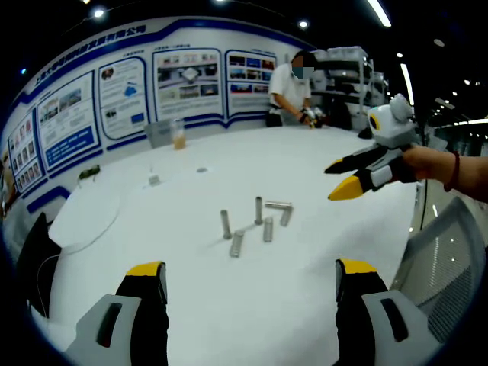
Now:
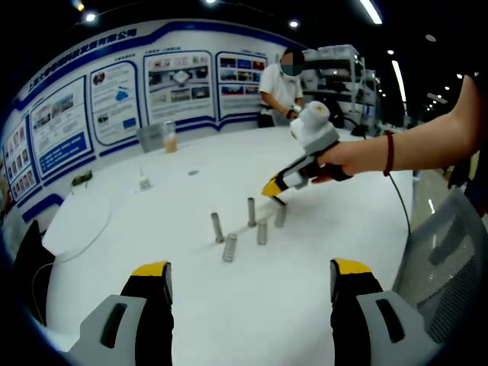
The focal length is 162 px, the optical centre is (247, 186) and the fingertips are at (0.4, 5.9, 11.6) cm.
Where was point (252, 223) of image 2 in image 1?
[258, 221]
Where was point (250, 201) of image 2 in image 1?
[258, 200]
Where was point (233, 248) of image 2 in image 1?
[239, 244]
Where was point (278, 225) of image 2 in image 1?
[284, 223]
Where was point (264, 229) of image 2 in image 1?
[270, 227]
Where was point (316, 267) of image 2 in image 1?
[319, 265]
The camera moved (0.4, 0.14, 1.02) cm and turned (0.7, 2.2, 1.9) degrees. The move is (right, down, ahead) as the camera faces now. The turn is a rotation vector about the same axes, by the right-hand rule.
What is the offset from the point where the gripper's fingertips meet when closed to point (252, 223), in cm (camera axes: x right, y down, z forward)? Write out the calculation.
In image 1: (258, 221)
Lens distortion: small
With the camera's turn undone = (258, 221) rotated by (-0.7, -2.2, -1.9) degrees = (253, 223)
Shift in x = 253 - 252 = 1 px, too small to triangulate
Estimated depth ~ 29.4 cm
Right of the camera = (x - centre x) * depth / focal length = (252 - 247) * 29.4 / 162 = 0.9 cm
Down from the camera = (y - centre y) * depth / focal length = (223 - 186) * 29.4 / 162 = 6.7 cm
Offset = (right, down, depth) - fingertips = (0.9, 6.7, 29.4) - (0.4, 5.9, 11.6) = (0.5, 0.8, 17.8) cm
Between the fingers? no
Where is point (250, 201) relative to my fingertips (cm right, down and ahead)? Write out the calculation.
In image 1: (258, 200)
Lens distortion: small
With the camera's turn undone = (258, 200) rotated by (-0.7, -2.2, -1.9) degrees = (252, 202)
Shift in x = 252 - 250 = 2 px, too small to triangulate
Estimated depth ~ 27.2 cm
Right of the camera = (x - centre x) * depth / focal length = (250 - 247) * 27.2 / 162 = 0.5 cm
Down from the camera = (y - centre y) * depth / focal length = (201 - 186) * 27.2 / 162 = 2.5 cm
Offset = (right, down, depth) - fingertips = (0.5, 2.5, 27.2) - (0.4, 5.9, 11.6) = (0.1, -3.4, 15.6) cm
Between the fingers? no
